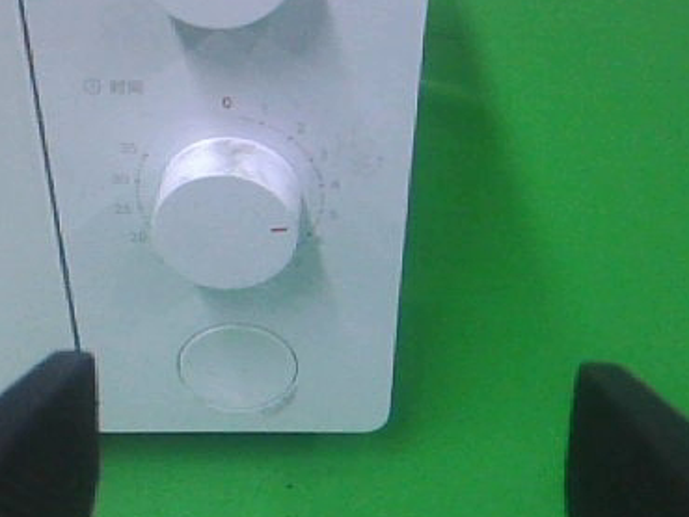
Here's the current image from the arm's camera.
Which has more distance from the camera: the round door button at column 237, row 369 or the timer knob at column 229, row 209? round door button
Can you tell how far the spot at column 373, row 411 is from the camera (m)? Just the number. 0.296
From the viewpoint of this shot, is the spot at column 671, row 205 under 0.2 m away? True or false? False.
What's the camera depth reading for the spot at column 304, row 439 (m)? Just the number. 0.317
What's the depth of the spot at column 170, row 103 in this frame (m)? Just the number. 0.225
